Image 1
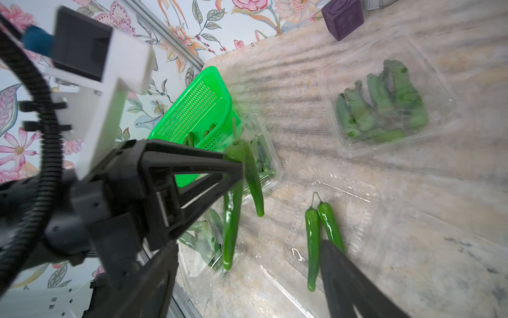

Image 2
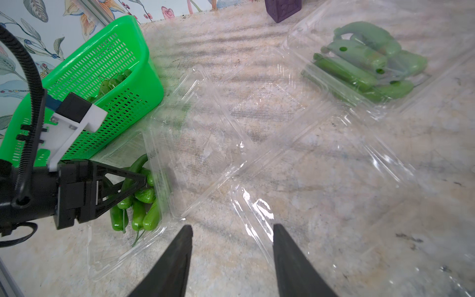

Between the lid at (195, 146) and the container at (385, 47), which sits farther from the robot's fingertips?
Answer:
the container
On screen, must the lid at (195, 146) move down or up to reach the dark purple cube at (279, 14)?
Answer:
up
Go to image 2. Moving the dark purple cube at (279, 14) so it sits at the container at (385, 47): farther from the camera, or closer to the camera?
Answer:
closer
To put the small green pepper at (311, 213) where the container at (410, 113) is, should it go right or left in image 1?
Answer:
right
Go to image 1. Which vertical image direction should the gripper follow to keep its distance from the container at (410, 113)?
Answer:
down
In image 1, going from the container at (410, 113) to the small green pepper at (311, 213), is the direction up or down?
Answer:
down
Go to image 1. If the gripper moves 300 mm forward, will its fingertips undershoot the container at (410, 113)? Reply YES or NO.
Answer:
NO
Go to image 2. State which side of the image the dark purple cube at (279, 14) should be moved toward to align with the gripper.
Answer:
left
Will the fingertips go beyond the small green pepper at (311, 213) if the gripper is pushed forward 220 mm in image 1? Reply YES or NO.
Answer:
YES
